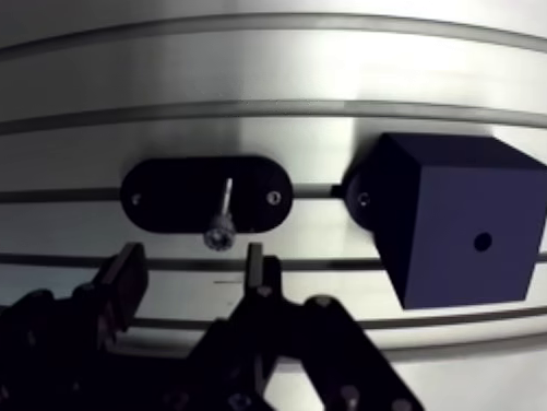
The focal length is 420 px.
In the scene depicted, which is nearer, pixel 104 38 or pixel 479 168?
pixel 479 168

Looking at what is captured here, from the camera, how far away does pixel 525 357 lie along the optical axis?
285mm

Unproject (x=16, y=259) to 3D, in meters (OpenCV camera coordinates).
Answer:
(-0.199, 0.041, 0.278)

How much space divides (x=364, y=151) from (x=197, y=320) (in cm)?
16.8

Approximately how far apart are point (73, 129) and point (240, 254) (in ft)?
0.439

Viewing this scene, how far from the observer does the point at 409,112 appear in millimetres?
236

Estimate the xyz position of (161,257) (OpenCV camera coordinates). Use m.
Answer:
(-0.074, 0.034, 0.270)

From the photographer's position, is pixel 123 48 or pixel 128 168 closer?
pixel 123 48

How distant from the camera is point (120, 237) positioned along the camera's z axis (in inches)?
10.39

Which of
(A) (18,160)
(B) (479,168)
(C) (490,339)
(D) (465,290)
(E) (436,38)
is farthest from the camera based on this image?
(C) (490,339)

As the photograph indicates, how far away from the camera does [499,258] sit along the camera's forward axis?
7.31 inches

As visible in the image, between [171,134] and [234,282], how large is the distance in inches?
4.11

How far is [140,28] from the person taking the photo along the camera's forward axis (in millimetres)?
222

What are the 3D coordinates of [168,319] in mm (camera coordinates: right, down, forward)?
(-75, 82, 286)

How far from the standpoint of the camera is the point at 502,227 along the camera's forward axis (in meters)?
0.180

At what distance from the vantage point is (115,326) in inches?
5.41

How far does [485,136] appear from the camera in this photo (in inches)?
9.13

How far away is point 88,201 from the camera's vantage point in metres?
0.256

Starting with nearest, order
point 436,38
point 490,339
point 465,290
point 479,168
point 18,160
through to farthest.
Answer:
point 479,168, point 465,290, point 436,38, point 18,160, point 490,339

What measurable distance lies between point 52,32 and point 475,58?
10.05 inches

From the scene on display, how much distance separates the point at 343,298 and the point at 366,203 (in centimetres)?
7.4

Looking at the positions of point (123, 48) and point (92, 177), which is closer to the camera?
point (123, 48)

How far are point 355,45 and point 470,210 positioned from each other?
110 mm
